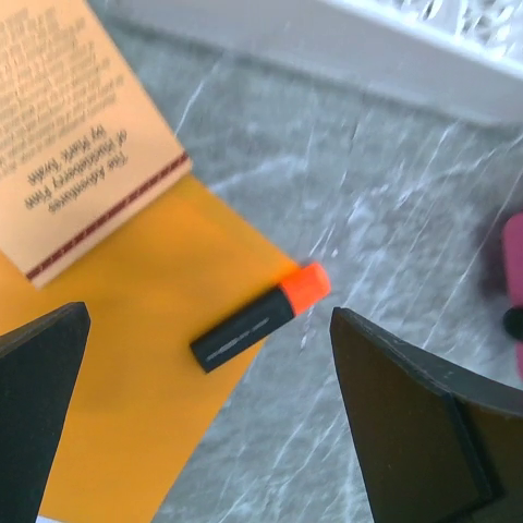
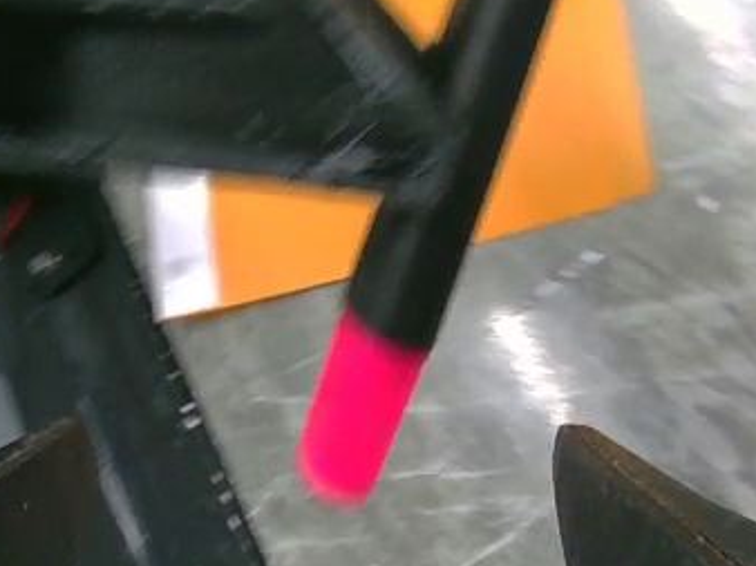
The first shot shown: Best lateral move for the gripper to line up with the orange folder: left.
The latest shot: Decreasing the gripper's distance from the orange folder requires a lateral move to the right.
